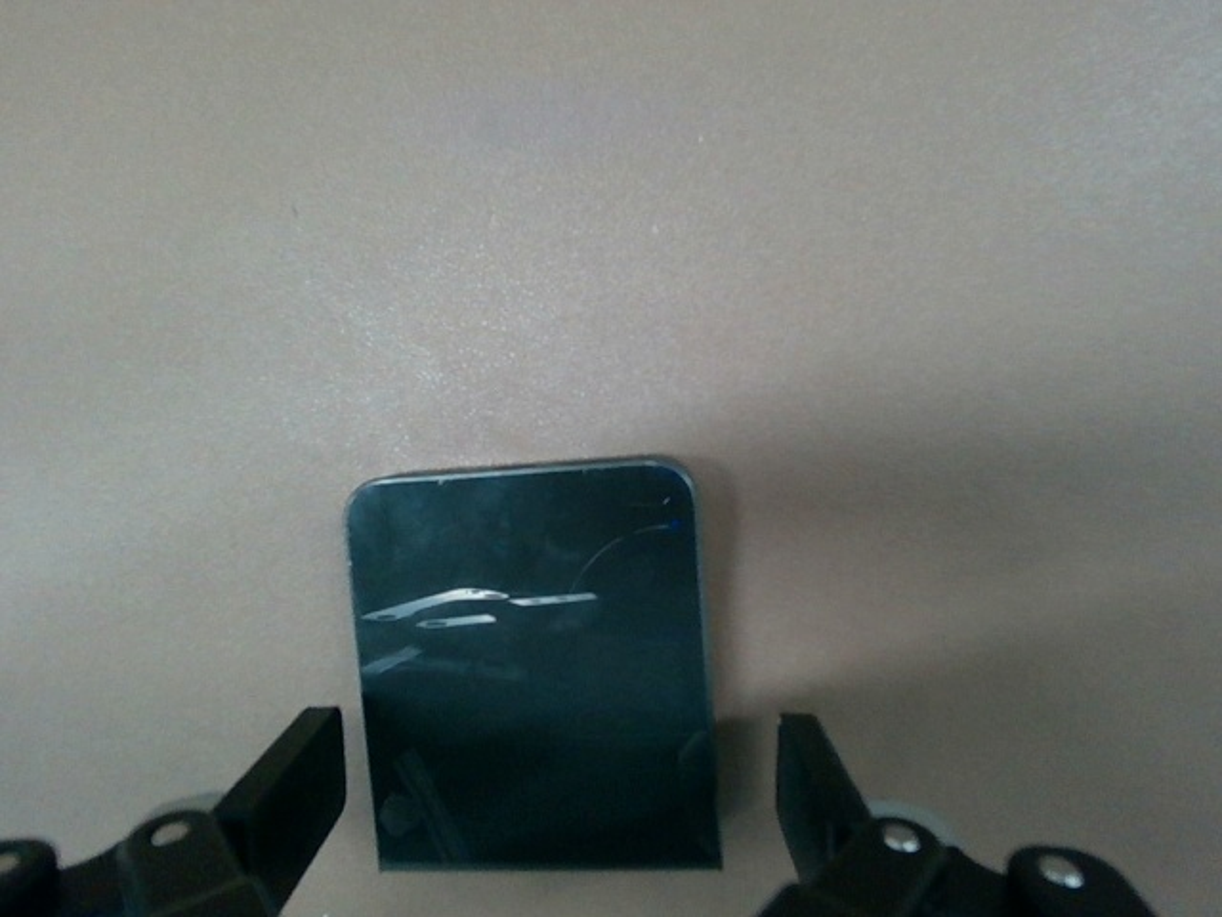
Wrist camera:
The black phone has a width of 0.072 metres.
